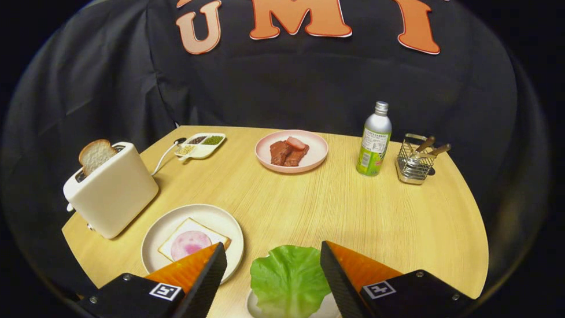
Q: What's the length of the vector from the green-and-silver bottle located at [375, 139] to the cream toaster located at [116, 193]?
A: 547 millimetres.
Q: What's the length of the vector from the round white plate located at [225, 225] to the spot at [312, 115]?
A: 540 millimetres.
Q: What's the length of the vector from the spot at [164, 221] to the round wooden table located at [391, 225]?
A: 431 millimetres.
Q: What's the length of the vector from the spot at [226, 155] to the spot at [354, 81]?
A: 486 millimetres.
Q: What's the length of the vector from the spot at [431, 170] to the spot at [278, 136]?
A: 462 millimetres.
Q: how much behind the spot at [431, 170] is the spot at [312, 115]
A: 302 millimetres.
Q: Depth to the green-and-silver bottle located at [375, 139], please.
A: 348 millimetres.
